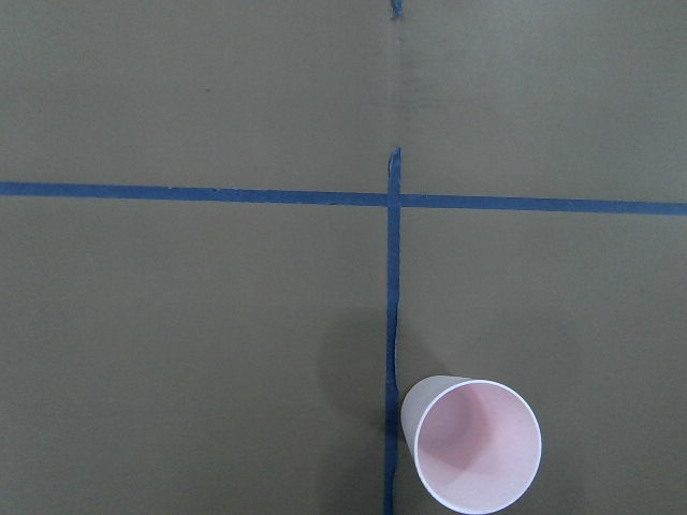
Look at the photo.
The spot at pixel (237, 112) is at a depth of 14.8 inches.
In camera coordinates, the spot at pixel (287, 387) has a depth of 14.3 inches.
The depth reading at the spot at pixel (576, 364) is 15.3 inches.
